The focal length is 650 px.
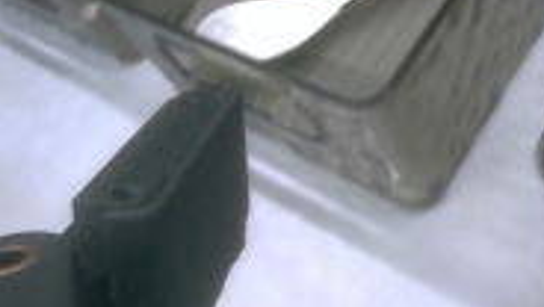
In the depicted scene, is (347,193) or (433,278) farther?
(347,193)

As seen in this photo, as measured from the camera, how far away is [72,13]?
0.34 meters

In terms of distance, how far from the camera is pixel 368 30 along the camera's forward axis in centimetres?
29.9

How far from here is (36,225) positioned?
1.053ft

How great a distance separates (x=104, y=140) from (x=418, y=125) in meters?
0.18

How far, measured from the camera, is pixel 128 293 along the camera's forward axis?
0.234 ft

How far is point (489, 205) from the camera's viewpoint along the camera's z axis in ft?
0.77

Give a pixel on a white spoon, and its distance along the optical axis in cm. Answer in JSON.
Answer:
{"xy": [314, 4], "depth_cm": 30.1}

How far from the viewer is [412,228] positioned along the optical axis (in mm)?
243

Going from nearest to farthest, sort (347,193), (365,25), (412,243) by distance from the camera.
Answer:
(412,243)
(347,193)
(365,25)

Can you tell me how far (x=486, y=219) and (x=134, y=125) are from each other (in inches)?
7.07

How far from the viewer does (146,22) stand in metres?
0.25

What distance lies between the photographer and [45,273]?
0.07 meters

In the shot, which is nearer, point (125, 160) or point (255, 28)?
point (125, 160)

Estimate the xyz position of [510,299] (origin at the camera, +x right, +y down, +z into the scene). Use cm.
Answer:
(8.1, 5.0, 21.5)

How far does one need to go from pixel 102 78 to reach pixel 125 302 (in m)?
0.30

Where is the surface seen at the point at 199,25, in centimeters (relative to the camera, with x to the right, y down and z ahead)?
(-3.5, -6.4, 32.5)

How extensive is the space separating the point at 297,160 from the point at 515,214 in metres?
0.10
